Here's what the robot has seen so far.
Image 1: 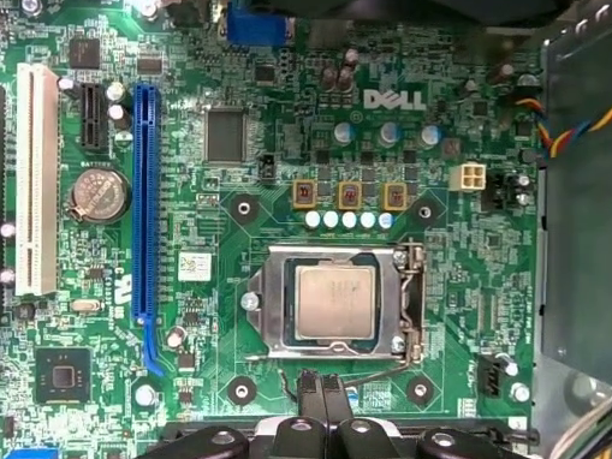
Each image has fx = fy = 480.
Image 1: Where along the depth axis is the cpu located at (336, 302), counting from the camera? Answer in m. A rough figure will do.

0.19 metres

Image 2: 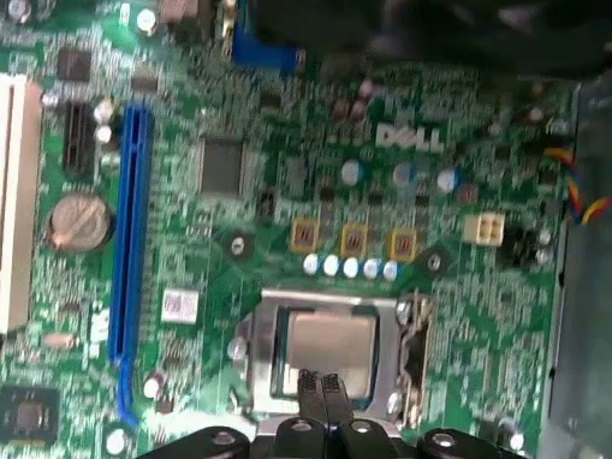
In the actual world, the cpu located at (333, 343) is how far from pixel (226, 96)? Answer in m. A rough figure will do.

0.10 metres

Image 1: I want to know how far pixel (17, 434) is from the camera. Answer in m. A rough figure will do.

0.19 metres

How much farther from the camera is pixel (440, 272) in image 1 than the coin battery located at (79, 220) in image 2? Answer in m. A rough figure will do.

0.03 metres

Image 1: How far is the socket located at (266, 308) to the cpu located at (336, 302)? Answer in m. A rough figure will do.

0.03 metres

